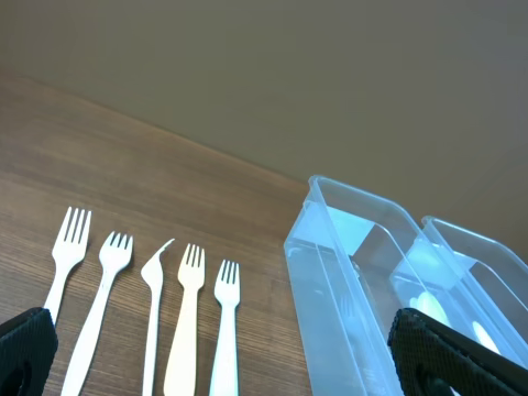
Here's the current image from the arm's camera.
Does the white plastic fork at pixel (69, 245) appear on the left or right relative to the tool tip?
Answer: left
